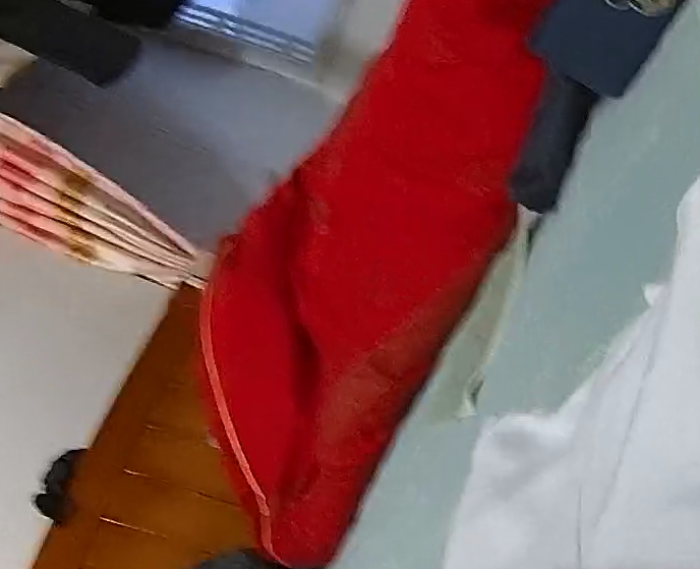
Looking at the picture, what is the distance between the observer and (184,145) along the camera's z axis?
8.135ft

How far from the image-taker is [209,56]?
2.877 metres

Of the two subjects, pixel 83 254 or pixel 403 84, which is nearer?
pixel 403 84

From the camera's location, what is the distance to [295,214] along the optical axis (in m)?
1.236

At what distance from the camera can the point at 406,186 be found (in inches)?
32.92

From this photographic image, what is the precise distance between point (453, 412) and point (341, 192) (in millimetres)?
439

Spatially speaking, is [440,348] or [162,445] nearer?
[440,348]

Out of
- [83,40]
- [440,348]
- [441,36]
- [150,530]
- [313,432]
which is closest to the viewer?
[441,36]

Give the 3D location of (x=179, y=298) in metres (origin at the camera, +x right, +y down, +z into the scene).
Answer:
(-0.438, 0.024, 1.930)

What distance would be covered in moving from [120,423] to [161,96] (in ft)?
4.617

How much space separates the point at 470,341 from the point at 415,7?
0.364m

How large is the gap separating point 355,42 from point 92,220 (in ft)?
4.064

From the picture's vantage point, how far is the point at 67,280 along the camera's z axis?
195.9 centimetres

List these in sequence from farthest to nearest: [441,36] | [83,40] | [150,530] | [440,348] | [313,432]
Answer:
[83,40], [150,530], [313,432], [440,348], [441,36]

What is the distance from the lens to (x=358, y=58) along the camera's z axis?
2.736 metres

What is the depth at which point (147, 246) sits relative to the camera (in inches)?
77.12

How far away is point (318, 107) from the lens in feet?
9.249

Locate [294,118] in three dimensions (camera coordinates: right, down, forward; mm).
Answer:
(-213, -606, 2728)

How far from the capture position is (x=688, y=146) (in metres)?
0.326

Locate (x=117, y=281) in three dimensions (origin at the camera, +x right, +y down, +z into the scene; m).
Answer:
(-0.626, -0.030, 1.991)

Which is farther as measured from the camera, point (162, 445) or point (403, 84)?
point (162, 445)

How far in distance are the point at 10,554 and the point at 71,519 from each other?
165 mm

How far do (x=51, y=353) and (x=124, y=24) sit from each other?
1.039 metres
